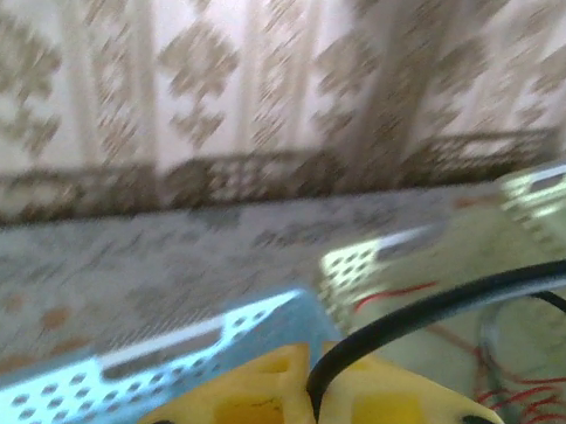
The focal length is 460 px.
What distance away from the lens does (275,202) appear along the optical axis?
0.54 metres

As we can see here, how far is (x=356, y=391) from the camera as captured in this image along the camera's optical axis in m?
0.07

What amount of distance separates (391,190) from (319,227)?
0.14 m

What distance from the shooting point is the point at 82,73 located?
374 millimetres

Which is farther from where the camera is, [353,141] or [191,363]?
[353,141]

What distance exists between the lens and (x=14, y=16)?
1.092 ft

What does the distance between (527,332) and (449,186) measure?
248mm

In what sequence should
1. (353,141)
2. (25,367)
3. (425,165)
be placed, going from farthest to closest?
(425,165), (353,141), (25,367)

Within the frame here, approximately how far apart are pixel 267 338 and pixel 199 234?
15.6cm

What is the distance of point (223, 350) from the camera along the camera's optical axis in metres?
0.33

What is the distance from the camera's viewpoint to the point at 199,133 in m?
0.45

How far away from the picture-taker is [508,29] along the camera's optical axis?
1.516 ft

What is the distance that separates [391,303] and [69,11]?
36.4 cm

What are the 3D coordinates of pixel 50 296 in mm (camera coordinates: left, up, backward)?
(193, -70, -391)

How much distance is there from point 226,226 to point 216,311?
0.18 m

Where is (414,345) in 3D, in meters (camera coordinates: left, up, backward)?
(-0.117, -0.119, -0.401)

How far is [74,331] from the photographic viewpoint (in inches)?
14.62

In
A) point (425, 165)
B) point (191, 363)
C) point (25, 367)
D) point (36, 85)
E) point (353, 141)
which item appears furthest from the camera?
point (425, 165)

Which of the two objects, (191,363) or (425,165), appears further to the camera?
(425,165)

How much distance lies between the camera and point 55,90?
1.238 ft

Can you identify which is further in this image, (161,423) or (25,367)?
(25,367)

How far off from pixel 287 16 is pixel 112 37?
14.3cm

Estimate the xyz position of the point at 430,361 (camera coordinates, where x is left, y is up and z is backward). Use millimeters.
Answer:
(-129, -130, -392)
